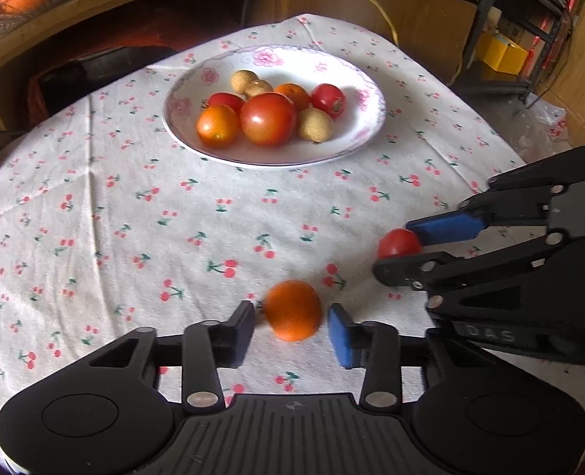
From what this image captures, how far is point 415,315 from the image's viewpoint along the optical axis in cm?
17.4

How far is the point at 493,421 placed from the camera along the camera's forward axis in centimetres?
4.5

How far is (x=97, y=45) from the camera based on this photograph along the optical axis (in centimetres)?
27.9

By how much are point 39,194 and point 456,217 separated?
330 mm

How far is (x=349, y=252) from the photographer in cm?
19.5

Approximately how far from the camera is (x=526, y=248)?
94mm

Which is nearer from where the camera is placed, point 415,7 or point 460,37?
point 415,7

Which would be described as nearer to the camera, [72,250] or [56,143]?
[72,250]

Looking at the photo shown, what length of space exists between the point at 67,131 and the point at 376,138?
32.4cm

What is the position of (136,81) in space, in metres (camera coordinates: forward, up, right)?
(0.289, 0.185, -0.184)

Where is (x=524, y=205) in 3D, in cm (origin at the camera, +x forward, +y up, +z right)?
(12.3, 1.7, 12.0)

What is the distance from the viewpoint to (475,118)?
0.283 m

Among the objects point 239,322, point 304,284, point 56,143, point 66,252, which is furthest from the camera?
point 56,143

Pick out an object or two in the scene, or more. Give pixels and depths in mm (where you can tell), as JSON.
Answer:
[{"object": "floral white plate", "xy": [351, 137]}, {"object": "tomato", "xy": [398, 242], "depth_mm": 173}, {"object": "small orange", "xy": [293, 311], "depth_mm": 139}, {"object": "tablecloth", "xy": [133, 209], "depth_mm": 203}]

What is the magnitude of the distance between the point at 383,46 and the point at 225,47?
21.3 centimetres

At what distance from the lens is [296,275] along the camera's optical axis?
18.4 cm

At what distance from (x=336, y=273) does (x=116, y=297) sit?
141 mm

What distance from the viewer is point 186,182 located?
0.218 meters
